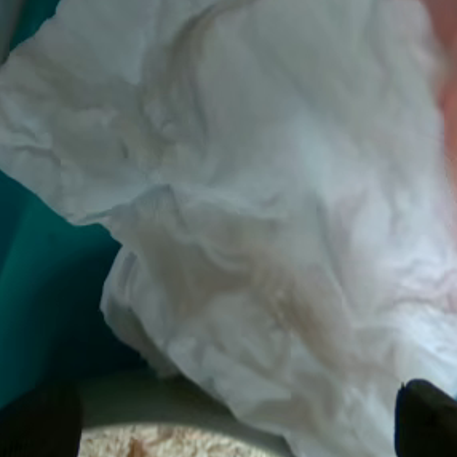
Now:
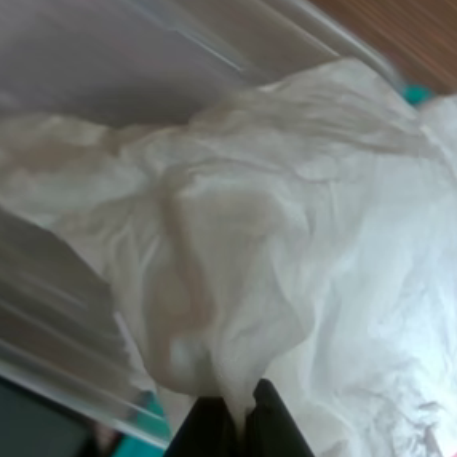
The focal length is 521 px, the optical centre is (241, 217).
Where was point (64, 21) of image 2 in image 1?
out of view
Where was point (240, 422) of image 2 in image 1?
on the gripper
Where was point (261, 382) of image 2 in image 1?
on the gripper
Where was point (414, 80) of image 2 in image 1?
out of view
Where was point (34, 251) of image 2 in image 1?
out of view
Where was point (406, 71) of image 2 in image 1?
out of view
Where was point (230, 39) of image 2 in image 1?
out of view
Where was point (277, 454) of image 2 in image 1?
on the gripper
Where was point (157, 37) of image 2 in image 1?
out of view
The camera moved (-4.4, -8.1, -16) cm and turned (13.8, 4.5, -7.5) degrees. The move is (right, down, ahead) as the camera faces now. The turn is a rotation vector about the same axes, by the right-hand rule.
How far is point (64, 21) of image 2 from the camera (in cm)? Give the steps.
Match in image 1: out of view, so can't triangulate
Depth by eye ≈ 28.9 cm
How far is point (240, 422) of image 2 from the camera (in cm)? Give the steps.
Match in image 1: it moves with the camera, so can't triangulate
Depth by eye ≈ 8.0 cm
